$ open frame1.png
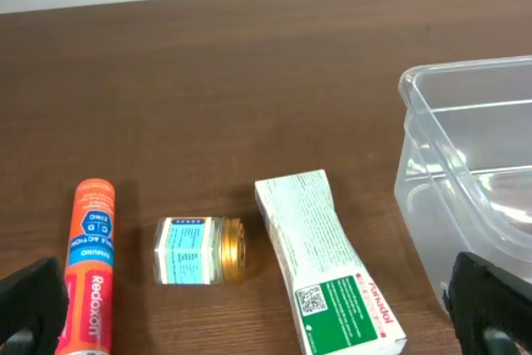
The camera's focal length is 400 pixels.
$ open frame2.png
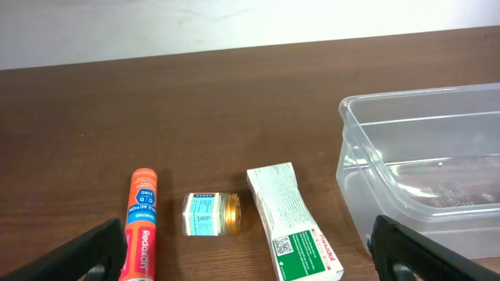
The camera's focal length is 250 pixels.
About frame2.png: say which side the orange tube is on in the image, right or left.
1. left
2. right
1. left
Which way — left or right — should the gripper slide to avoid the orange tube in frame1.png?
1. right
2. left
1. right
